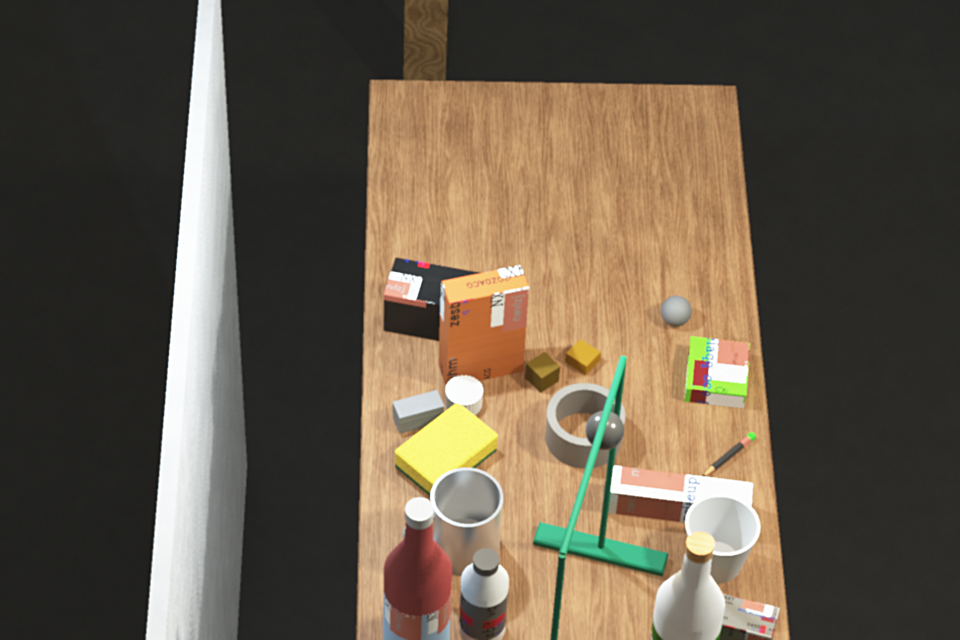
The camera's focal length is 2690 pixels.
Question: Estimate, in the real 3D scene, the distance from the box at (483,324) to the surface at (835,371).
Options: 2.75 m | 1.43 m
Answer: 1.43 m

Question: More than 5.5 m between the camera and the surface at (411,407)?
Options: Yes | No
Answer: No

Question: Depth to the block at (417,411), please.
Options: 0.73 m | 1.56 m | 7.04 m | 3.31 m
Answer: 3.31 m

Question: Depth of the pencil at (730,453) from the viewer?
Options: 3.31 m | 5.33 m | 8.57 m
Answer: 3.31 m

